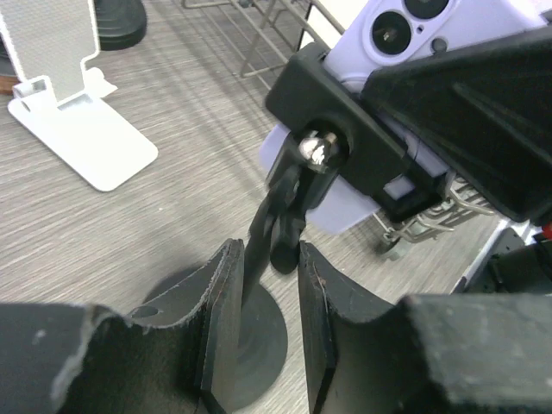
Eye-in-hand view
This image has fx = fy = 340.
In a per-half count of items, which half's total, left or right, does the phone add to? right
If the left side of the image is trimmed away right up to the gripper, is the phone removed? no
